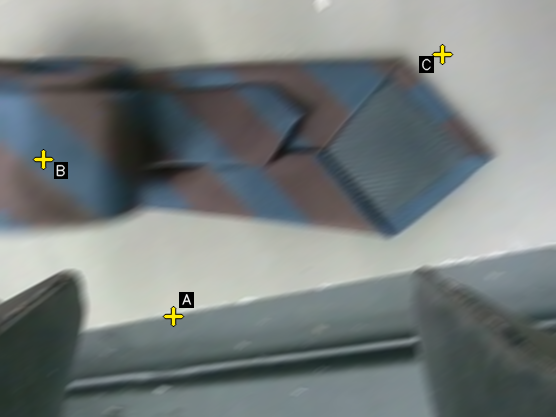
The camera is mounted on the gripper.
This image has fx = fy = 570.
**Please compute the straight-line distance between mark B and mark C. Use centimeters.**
15.5 centimeters

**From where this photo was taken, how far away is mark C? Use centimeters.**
21.8 centimeters

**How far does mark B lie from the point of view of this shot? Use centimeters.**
20.7 centimeters

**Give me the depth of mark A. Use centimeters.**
29.4 centimeters

